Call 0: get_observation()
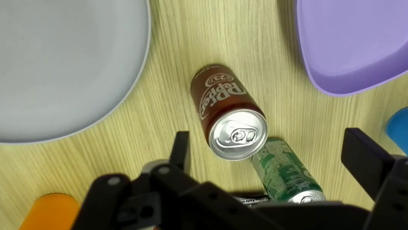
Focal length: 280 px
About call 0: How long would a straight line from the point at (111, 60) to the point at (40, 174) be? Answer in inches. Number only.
7
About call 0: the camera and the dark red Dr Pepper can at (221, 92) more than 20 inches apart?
No
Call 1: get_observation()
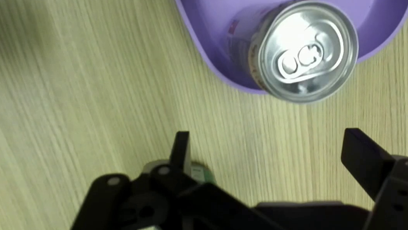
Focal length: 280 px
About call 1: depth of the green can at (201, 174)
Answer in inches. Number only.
11
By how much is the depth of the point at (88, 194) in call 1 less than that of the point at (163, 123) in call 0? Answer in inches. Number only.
10
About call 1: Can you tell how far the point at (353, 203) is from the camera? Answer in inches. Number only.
12
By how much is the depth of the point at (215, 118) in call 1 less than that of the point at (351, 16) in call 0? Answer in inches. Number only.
2
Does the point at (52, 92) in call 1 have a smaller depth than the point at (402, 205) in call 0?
No
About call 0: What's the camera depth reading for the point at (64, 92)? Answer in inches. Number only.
12
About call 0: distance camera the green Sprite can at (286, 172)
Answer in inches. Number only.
13
